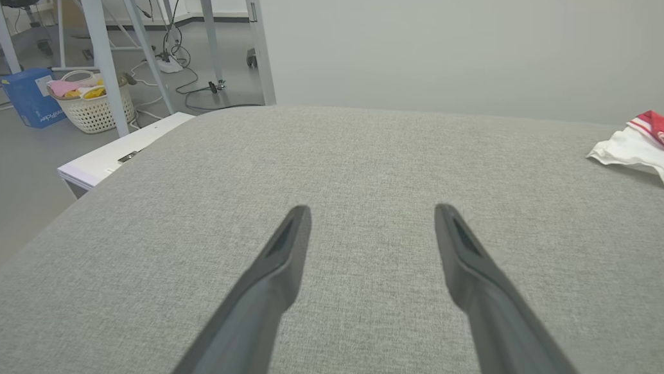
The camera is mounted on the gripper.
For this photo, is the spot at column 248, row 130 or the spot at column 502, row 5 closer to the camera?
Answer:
The spot at column 248, row 130.
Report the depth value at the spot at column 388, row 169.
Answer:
297 millimetres.
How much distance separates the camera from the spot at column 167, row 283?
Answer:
219 millimetres.
